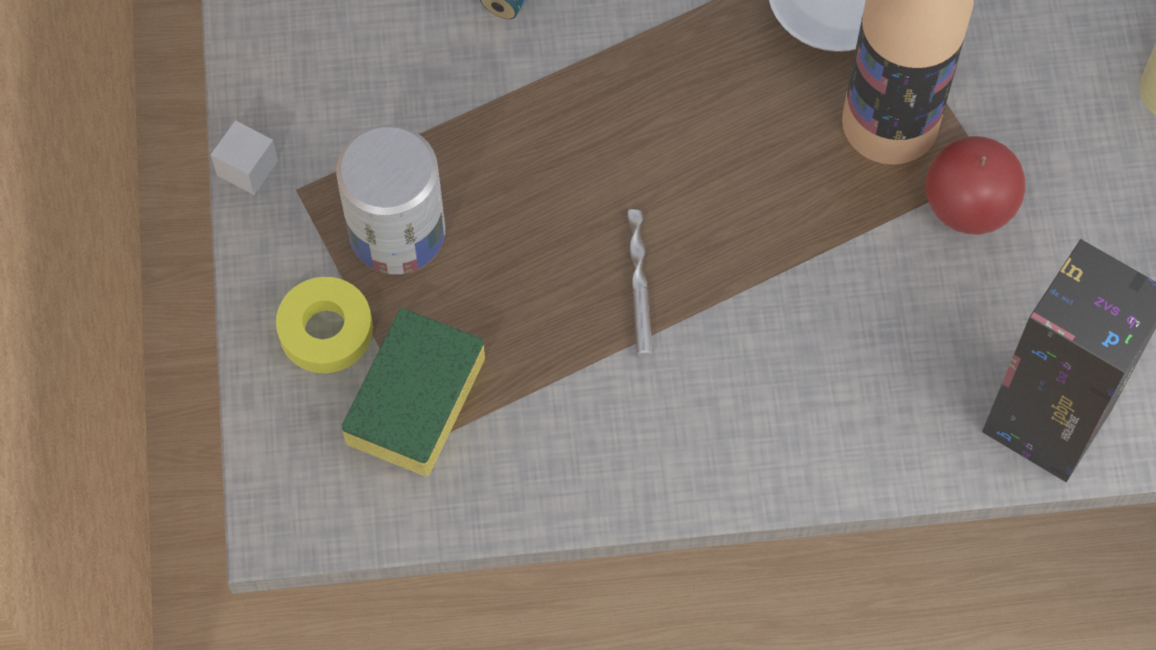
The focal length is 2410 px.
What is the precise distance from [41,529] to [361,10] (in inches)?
19.12

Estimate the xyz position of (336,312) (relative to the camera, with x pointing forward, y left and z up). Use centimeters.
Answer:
(182.7, 18.3, 0.9)

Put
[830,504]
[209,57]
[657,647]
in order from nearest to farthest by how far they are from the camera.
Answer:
[830,504]
[209,57]
[657,647]

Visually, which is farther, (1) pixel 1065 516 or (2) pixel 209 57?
(1) pixel 1065 516

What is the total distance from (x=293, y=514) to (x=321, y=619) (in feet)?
2.293

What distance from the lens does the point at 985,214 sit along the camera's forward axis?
1802mm

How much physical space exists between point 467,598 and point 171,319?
0.448 m

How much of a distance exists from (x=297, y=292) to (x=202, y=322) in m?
0.786

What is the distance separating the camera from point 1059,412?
5.520 feet

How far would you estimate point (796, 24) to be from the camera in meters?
1.919

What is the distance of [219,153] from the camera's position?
1846 mm

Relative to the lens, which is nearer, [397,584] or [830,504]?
[830,504]

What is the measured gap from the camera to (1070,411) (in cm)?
167.1

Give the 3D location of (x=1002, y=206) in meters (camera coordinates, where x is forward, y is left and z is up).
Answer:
(1.801, -0.317, 0.089)

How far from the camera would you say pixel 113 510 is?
2.263 metres

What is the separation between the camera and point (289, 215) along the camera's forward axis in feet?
6.110

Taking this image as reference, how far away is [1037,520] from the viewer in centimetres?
248.2

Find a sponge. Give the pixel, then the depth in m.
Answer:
(414, 392), 1.764 m
